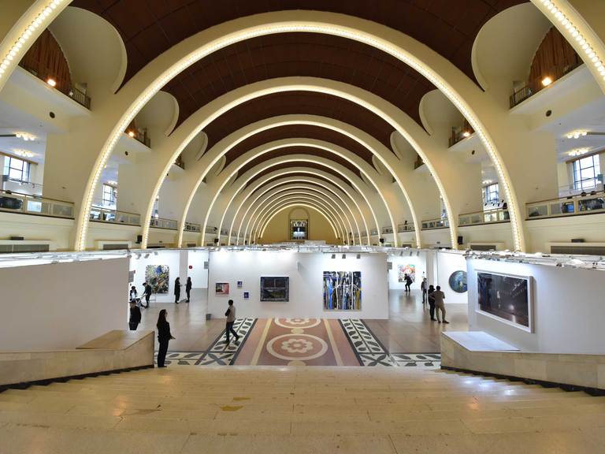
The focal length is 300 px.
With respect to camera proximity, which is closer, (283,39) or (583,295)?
(583,295)

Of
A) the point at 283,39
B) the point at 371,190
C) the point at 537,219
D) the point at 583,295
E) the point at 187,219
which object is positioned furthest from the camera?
the point at 371,190

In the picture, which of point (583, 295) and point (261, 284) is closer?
point (583, 295)

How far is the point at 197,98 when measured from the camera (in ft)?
58.5

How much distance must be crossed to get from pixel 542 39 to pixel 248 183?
108 feet

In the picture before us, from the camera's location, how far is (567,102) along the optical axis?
11.9 m

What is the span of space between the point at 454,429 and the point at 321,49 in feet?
61.4

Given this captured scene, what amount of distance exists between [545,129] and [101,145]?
1949cm

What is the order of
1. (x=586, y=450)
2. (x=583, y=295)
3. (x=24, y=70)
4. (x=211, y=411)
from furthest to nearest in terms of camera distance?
(x=24, y=70), (x=583, y=295), (x=211, y=411), (x=586, y=450)

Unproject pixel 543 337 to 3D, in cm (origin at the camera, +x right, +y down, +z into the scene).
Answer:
(579, 267, 729)

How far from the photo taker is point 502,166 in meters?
12.9

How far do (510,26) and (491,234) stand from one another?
915cm

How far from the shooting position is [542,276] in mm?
7374

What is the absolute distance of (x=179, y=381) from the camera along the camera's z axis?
5.85 m

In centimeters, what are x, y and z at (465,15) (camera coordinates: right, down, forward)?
(655, -855, 1214)

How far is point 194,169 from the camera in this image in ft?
75.2

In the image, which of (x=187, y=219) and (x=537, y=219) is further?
(x=187, y=219)

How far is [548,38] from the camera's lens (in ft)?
41.7

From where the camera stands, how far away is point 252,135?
91.4 feet

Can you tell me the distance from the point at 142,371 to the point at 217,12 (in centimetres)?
1406

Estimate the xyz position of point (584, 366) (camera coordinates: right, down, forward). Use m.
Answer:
(4.20, 2.09, 4.53)

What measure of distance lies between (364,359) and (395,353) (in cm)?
130

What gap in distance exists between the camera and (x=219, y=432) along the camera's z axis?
253 cm
